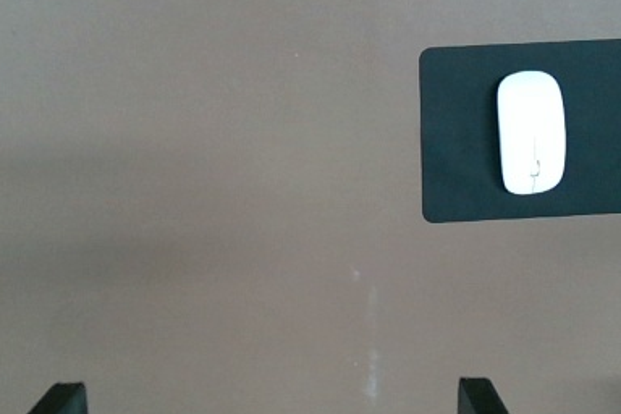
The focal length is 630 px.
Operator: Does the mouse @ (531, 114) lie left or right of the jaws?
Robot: right
